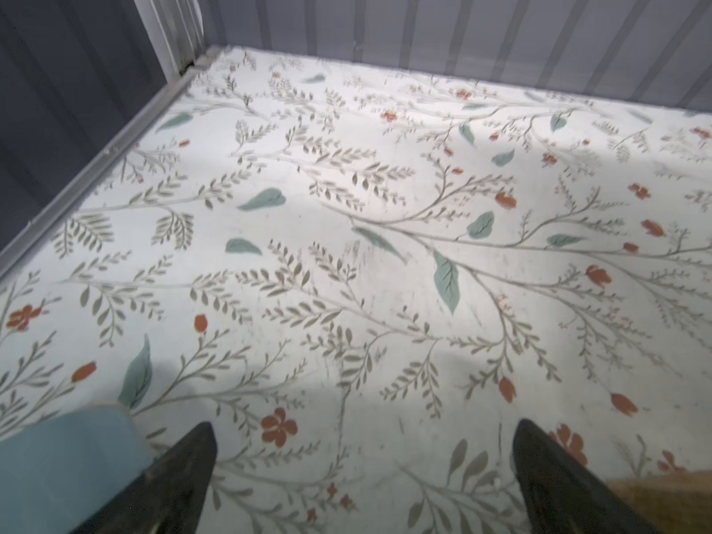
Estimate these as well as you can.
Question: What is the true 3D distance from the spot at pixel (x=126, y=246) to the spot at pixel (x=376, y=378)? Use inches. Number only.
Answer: 6.4

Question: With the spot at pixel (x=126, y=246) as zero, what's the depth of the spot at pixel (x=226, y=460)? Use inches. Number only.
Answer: -2.2

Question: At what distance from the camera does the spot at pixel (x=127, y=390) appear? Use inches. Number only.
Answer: 5.4

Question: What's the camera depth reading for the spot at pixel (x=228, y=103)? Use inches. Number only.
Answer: 10.8

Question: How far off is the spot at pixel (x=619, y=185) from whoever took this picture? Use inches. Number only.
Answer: 9.3

